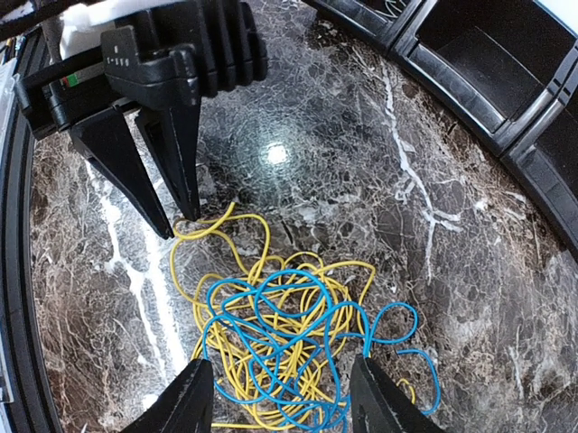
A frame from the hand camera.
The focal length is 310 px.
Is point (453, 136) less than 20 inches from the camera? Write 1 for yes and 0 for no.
1
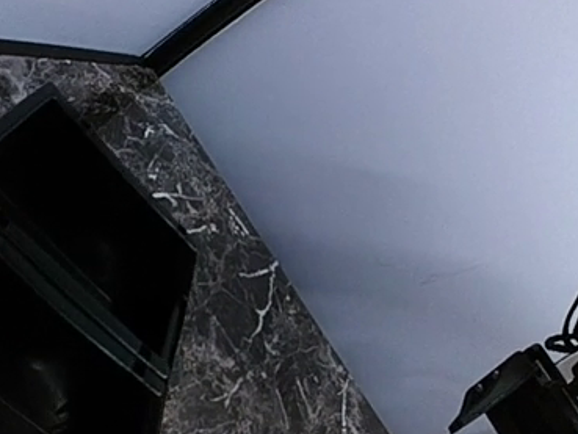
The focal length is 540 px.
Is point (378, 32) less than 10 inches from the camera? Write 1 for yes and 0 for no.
0
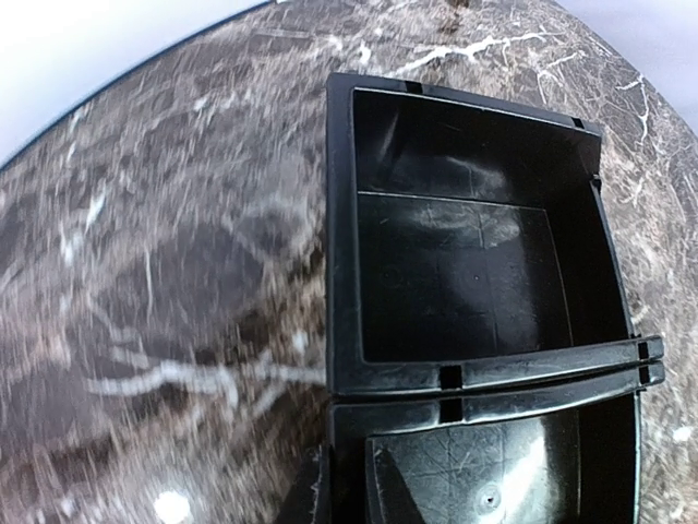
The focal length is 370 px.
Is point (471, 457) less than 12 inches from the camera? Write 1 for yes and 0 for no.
1
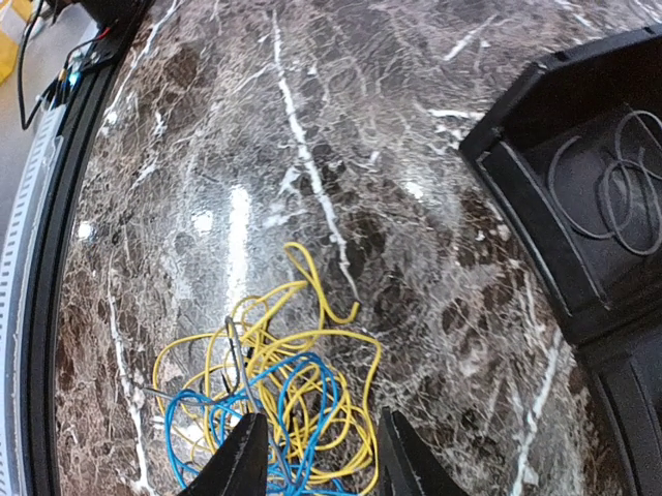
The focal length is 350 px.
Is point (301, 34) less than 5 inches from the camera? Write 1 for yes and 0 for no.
0
